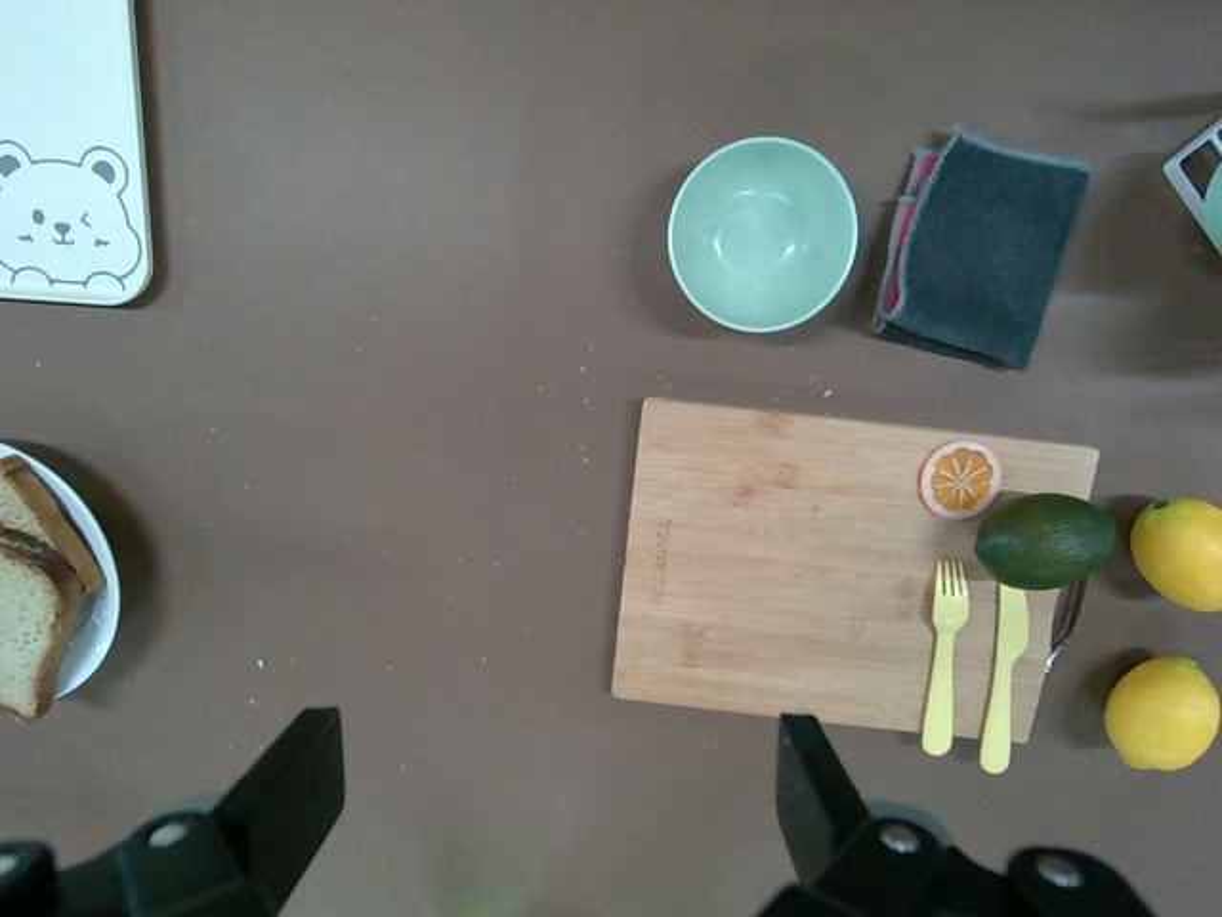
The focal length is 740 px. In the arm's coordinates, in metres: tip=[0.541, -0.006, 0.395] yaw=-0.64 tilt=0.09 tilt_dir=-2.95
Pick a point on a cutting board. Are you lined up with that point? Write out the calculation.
Cutting board: pixel (787, 543)
Where the gripper would land: (628, 444)
Error right in the image ≈ 0.117 m
Error up in the image ≈ -0.072 m
Image right, in the arm's axes = (cos(yaw), sin(yaw)) = (cos(-0.64), sin(-0.64)) = (0.802, -0.597)
Image up, in the arm's axes = (-sin(yaw), cos(yaw)) = (0.597, 0.802)
Move = error right * image right + error up * image up = 0.117 * (0.802, -0.597) + (-0.072) * (0.597, 0.802) = (0.051, -0.128) m
Goal = tip + move = (0.541, -0.006) + (0.051, -0.128) = (0.592, -0.134) m
Distance to move = sqrt(0.051^2 + (-0.128)^2) = 0.138 m
Lined up (within 0.02 m)? 0.138 >= 0.02, so no
